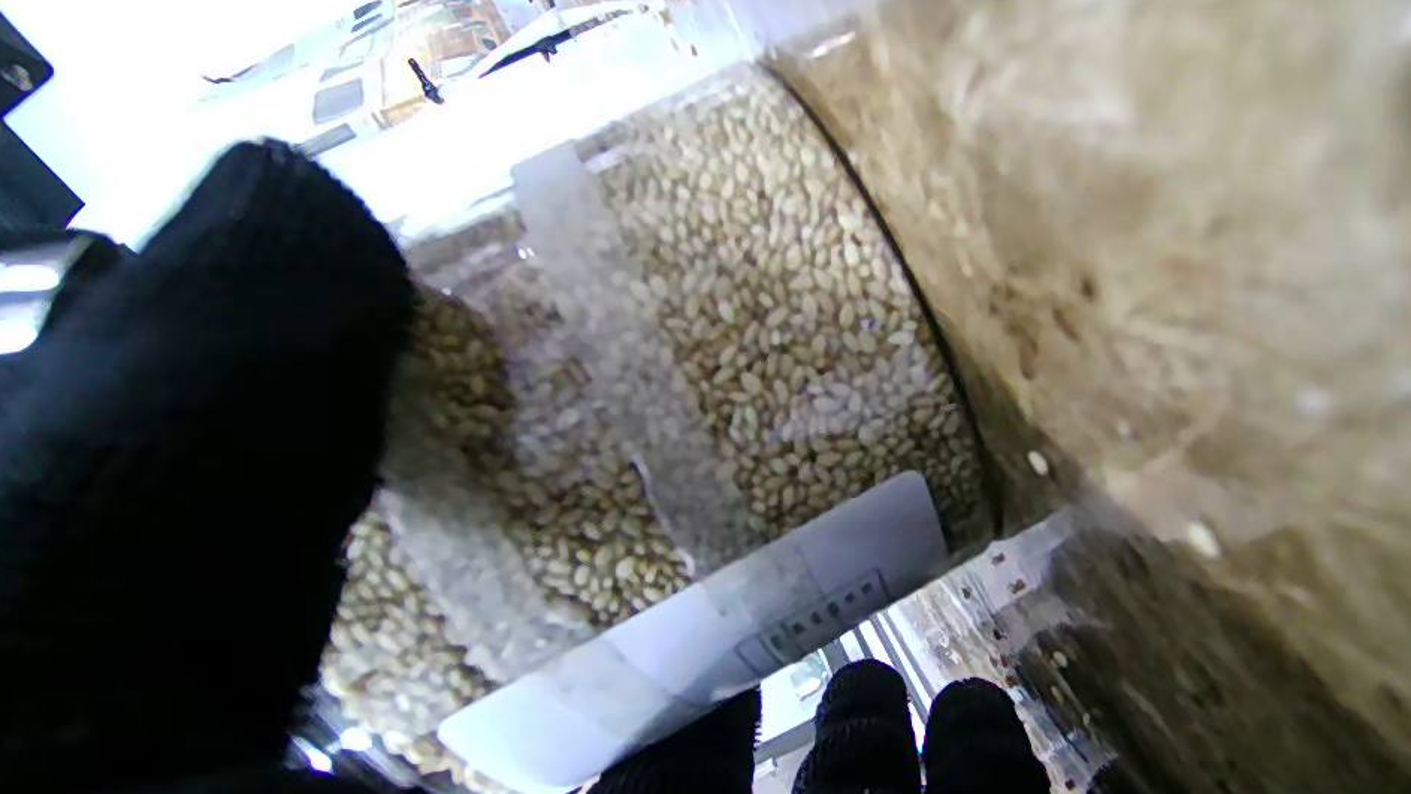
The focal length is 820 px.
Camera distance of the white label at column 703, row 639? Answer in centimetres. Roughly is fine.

The depth is 9cm.

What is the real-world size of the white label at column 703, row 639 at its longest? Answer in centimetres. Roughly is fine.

I'd say 6cm.

